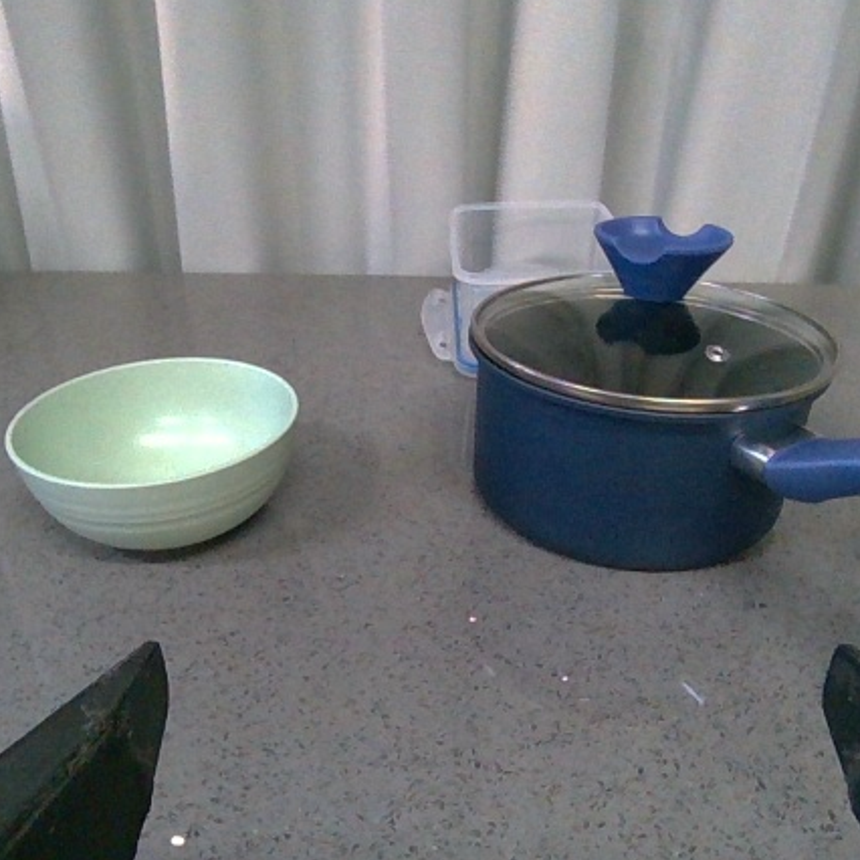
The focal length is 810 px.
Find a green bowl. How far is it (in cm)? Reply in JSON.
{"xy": [154, 453], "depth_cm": 42.8}
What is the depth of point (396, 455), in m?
0.459
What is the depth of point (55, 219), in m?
0.746
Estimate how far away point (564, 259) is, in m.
0.730
